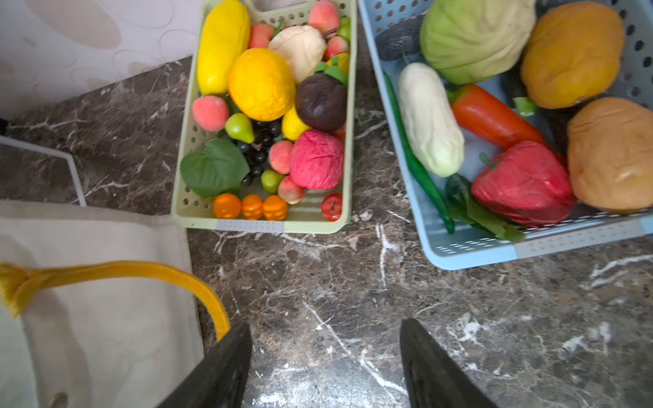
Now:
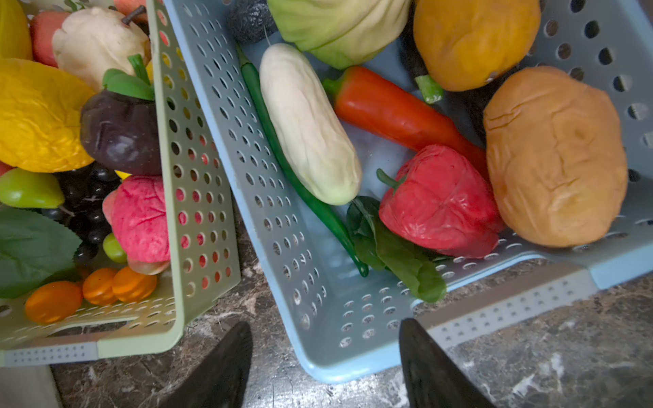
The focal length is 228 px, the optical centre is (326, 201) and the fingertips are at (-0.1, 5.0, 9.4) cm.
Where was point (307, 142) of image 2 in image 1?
[435, 127]
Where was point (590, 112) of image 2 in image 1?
[649, 124]
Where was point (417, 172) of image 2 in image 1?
[514, 155]
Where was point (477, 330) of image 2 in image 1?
[555, 247]
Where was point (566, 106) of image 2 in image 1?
[633, 119]
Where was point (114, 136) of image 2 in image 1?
[324, 99]
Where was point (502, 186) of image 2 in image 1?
[579, 169]
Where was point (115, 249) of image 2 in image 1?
[271, 180]
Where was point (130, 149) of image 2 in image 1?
[328, 109]
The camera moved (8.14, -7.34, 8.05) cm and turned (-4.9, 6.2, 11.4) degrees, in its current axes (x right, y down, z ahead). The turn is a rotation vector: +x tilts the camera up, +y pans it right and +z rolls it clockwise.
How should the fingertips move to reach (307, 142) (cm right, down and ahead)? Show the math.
In image 1: (435, 127)
Lens distortion: small
Corrected for the turn = (435, 127) rotated by (4.9, -6.2, -11.4) degrees = (391, 91)
Disparity in x = 391 - 307 = 84 px
Pixels from centre = 391 - 326 = 65 px
Depth = (focal length × move right - pixels from centre × move ahead) / disparity = (228 × 8.14 - 65 × 8.05) / 84 = (1855.92 - 523.25) / 84 = 1332.67 / 84 = 15.9 cm
Right of the camera ≈ -1.3 cm
Down from the camera ≈ -3.9 cm
From the fingertips = (right, down, depth) - fingertips = (-1.3, -3.9, 15.9) - (-0.1, 5.0, 9.4) = (-1.2, -8.9, 6.5) cm
Between the fingers? no
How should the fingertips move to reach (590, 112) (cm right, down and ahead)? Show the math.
In image 1: (649, 124)
Lens distortion: small
Corrected for the turn = (649, 124) rotated by (4.9, -6.2, -11.4) degrees = (575, 58)
Disparity in y = 58 - 112 = -54 px
Pixels from centre = 58 - 201 = -143 px
Depth = (focal length × move down - pixels from centre × move ahead) / disparity = (228 × (-7.34) - (-143) × 8.05) / (-54) = (-1673.52 - (-1151.15)) / (-54) = -522.37 / (-54) = 9.7 cm
Right of the camera ≈ 11.3 cm
Down from the camera ≈ -3.6 cm
From the fingertips = (right, down, depth) - fingertips = (11.3, -3.6, 9.7) - (-0.1, 5.0, 9.4) = (11.4, -8.6, 0.3) cm
Between the fingers? no
